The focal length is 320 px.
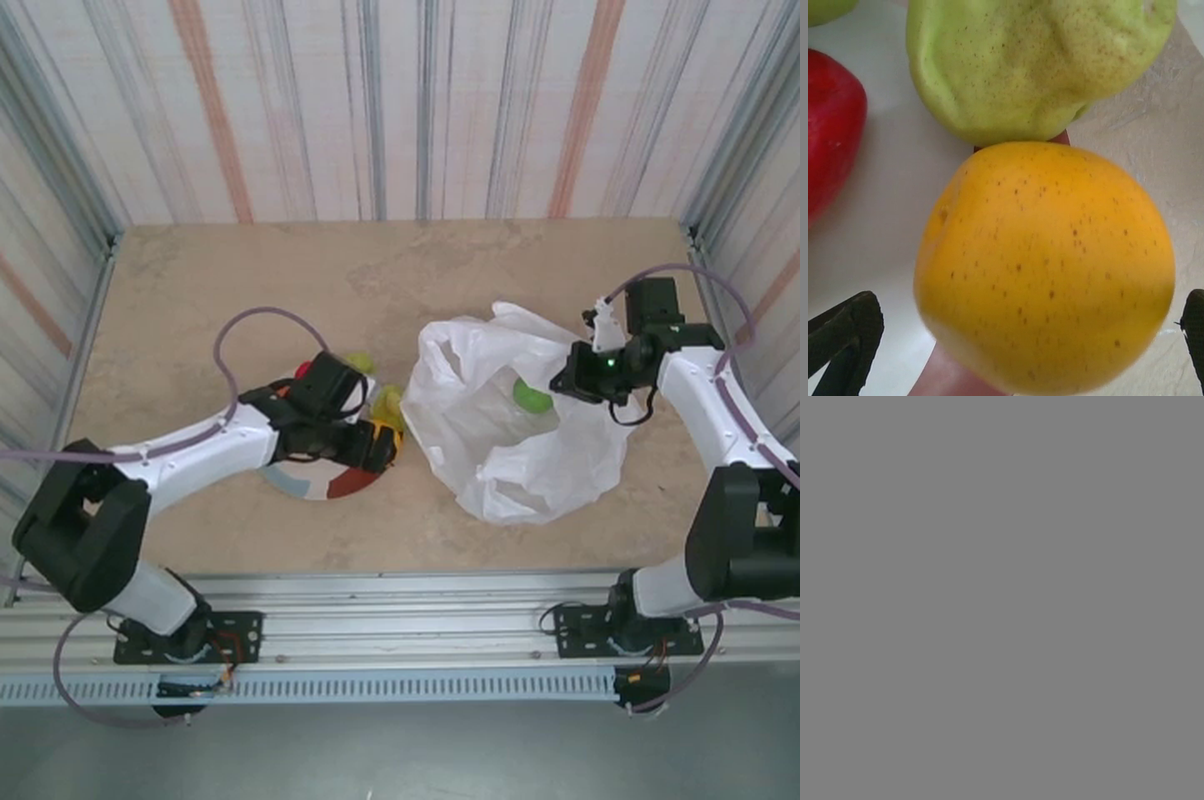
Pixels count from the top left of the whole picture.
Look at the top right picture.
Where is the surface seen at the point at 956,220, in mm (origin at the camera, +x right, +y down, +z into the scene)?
(-12, 5, 79)

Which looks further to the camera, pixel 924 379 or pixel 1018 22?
pixel 924 379

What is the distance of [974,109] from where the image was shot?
0.097 metres

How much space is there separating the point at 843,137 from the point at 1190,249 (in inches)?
6.80

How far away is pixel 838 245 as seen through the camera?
0.133m

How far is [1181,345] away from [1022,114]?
15.9 cm

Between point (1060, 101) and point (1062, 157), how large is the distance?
0.052 ft

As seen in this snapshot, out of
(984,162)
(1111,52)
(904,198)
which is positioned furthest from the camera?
(904,198)

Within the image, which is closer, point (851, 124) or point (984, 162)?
point (984, 162)

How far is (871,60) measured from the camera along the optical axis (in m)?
0.134

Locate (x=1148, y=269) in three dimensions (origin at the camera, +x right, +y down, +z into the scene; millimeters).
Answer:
(33, 16, 72)

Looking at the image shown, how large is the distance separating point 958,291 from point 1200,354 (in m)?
0.063

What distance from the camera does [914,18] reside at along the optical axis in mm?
95

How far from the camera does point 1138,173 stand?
162mm

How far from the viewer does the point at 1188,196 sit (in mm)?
168

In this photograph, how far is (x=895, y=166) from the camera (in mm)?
137

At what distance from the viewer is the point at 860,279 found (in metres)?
0.135
